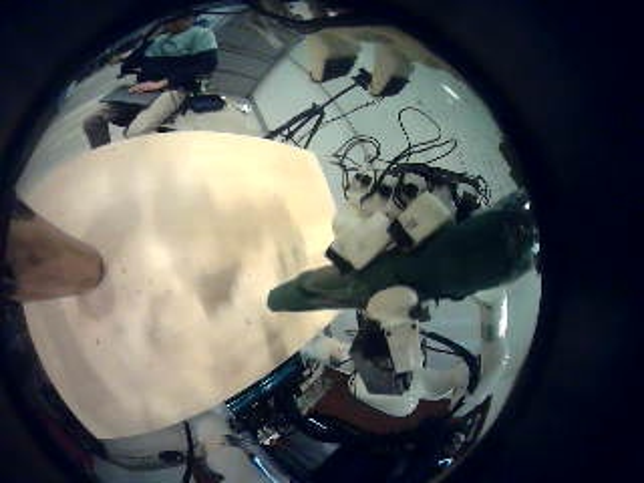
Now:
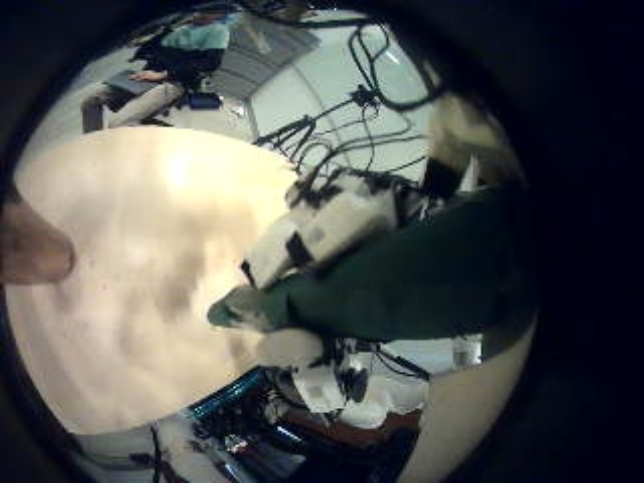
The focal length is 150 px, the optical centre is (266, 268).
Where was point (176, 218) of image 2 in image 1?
[205, 220]
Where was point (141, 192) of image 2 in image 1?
[168, 198]
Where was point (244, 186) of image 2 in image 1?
[265, 181]
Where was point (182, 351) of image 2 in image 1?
[220, 346]
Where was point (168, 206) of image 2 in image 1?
[195, 209]
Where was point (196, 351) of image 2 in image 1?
[234, 345]
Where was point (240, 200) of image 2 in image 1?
[263, 196]
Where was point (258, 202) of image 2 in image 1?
[281, 196]
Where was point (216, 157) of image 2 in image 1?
[234, 157]
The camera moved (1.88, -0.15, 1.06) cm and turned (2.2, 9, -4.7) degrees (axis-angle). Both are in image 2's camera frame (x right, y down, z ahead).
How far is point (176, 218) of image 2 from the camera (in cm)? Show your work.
Same point in image 1: (205, 220)
Lens distortion: too large to triangulate
Estimated depth ≈ 30.8 cm
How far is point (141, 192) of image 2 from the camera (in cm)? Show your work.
Same point in image 1: (168, 198)
Lens distortion: too large to triangulate
Estimated depth ≈ 25.1 cm
